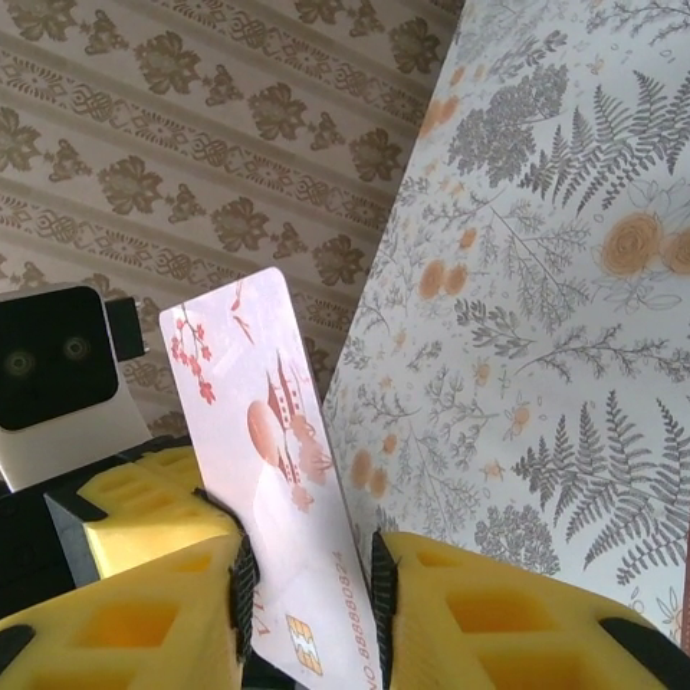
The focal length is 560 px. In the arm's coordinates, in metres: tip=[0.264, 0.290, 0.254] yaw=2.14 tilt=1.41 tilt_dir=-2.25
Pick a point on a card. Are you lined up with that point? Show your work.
Card: at (275, 460)
Going straight down, the gripper lands at: (358, 567)
Offset right in the picture: about -0.003 m
Offset up in the picture: about 0.019 m
Picture right, in the arm's axes = (cos(yaw), sin(yaw)) = (cos(2.14), sin(2.14)) = (-0.539, 0.842)
Picture up, in the arm's axes = (-sin(yaw), cos(yaw)) = (-0.842, -0.539)
Move = offset right * picture right + offset up * picture up = -0.003 * (-0.539, 0.842) + 0.019 * (-0.842, -0.539) = (-0.014, -0.013) m
Goal = tip + move = (0.264, 0.290) + (-0.014, -0.013) = (0.250, 0.277) m
Length of the move = sqrt((-0.014)^2 + (-0.013)^2) = 0.019 m
Lined up (within 0.02 m)? 0.019 < 0.02, so yes
